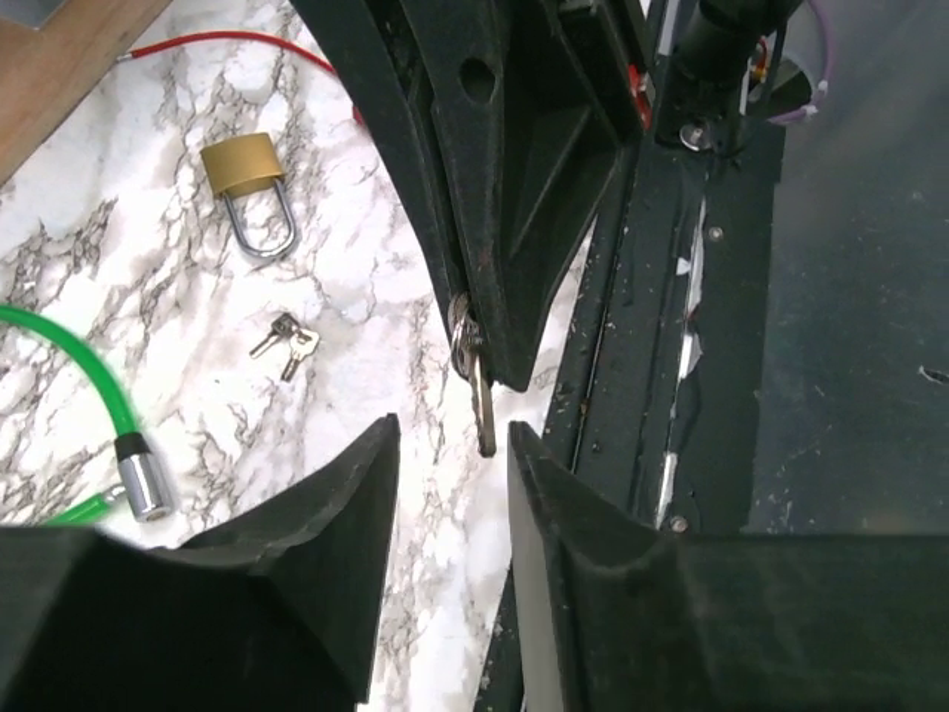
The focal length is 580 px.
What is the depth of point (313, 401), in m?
0.411
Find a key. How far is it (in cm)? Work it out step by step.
Location: (285, 325)
Endpoints: (249, 352), (295, 318)
Size in pixels = sqrt((295 - 249)^2 + (352 - 318)^2) = 57 px
Real size: about 4.0 cm
Depth = focal length * real size / size in pixels = 580 * 4.0 / 57 = 40.7 cm
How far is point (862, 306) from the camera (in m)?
0.462
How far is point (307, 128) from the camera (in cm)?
49.6
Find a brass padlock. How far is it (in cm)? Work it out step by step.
Location: (242, 163)
Endpoints: (225, 207), (283, 188)
Size in pixels = sqrt((283 - 225)^2 + (207 - 188)^2) = 61 px
Real size: about 4.7 cm
Depth = focal length * real size / size in pixels = 580 * 4.7 / 61 = 44.7 cm
